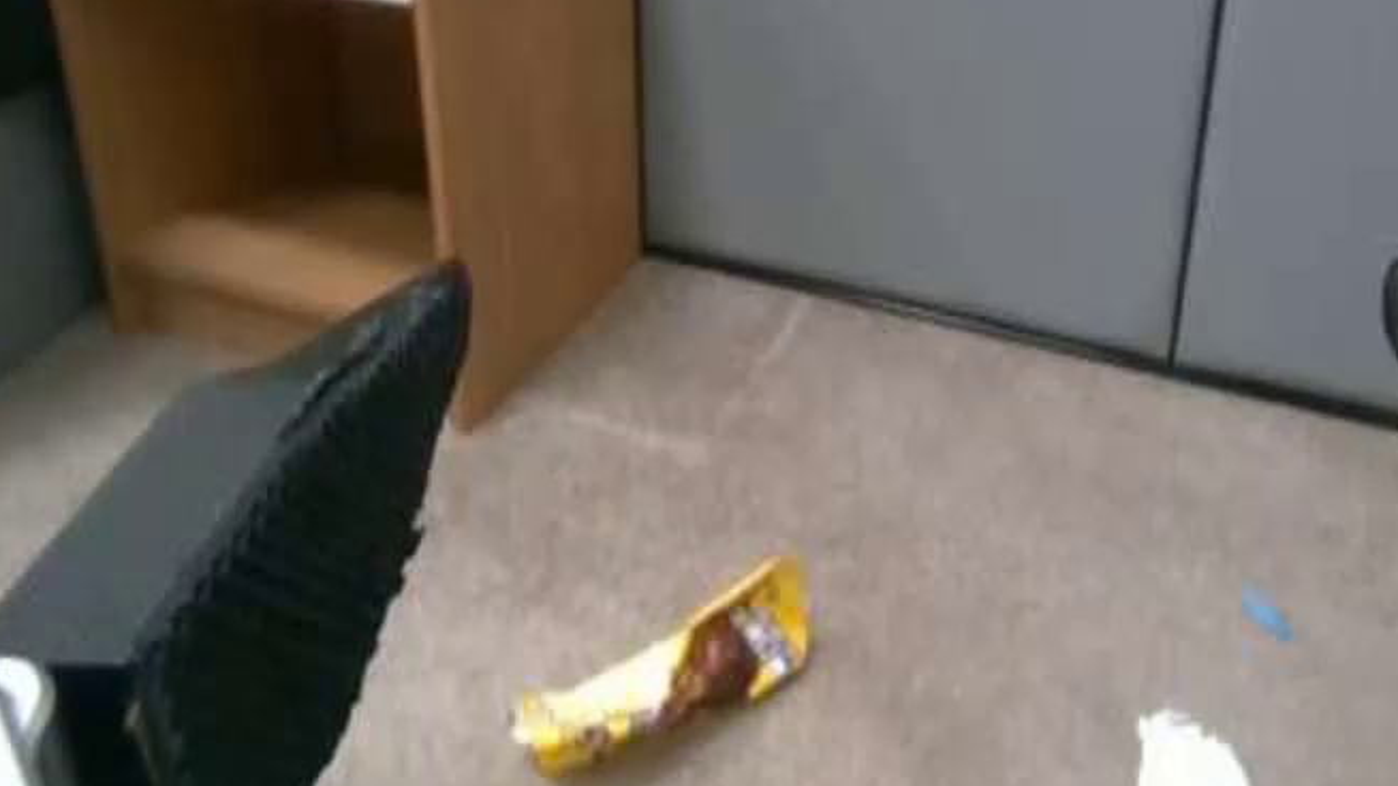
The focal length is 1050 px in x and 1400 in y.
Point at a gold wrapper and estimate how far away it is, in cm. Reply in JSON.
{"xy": [742, 648], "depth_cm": 66.1}
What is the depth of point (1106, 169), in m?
0.95
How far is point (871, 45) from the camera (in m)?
1.00
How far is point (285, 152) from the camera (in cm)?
115.5
